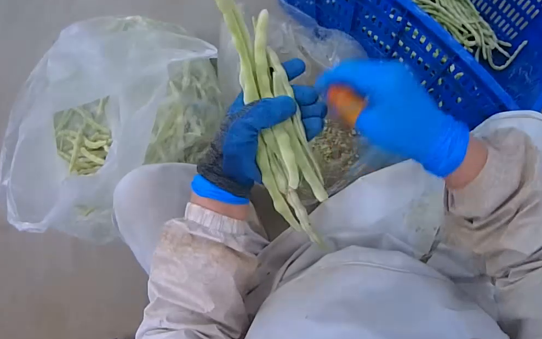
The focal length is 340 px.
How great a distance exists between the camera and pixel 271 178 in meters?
0.376

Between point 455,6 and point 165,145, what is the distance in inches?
35.85

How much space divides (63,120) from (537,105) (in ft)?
3.247

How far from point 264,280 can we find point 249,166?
0.581 ft

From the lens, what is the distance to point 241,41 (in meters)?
0.338

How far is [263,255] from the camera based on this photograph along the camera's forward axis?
18.17 inches

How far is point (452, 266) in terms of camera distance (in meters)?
0.369

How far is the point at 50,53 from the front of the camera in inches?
25.02

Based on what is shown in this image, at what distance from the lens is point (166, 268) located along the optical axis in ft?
1.135

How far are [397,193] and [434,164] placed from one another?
0.299 metres

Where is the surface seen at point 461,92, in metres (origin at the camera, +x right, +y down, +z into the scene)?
(0.361, -0.138, 0.551)

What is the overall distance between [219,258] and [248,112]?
150mm

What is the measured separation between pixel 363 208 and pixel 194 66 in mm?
437

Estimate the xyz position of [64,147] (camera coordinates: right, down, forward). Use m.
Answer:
(-0.479, -0.043, 0.681)

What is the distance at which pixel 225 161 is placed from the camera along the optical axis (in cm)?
34.7

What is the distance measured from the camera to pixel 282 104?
0.339 m

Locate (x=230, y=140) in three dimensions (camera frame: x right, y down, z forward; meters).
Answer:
(-0.041, -0.029, 0.338)

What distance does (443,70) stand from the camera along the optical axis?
543 mm

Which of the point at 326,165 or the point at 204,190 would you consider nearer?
the point at 204,190
